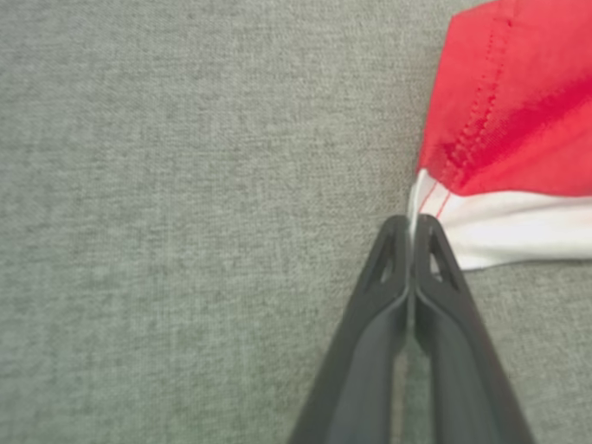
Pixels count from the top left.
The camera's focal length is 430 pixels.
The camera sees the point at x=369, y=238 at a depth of 0.10 metres.
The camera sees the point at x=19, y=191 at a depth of 0.11 metres.
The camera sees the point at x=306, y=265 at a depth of 0.10 metres.
